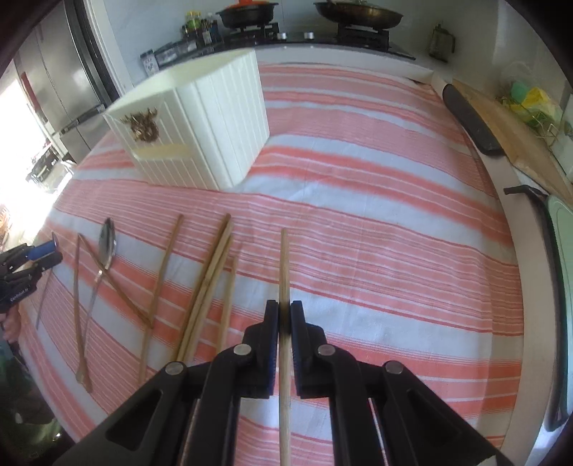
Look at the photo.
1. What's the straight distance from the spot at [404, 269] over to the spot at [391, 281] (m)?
0.017 meters
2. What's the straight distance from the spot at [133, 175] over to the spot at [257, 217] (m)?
0.230 meters
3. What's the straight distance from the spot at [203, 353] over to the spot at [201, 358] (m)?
0.004 meters
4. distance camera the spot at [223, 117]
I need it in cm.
16.6 centimeters
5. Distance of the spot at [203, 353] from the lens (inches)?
5.8 inches
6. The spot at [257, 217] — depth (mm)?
199 millimeters
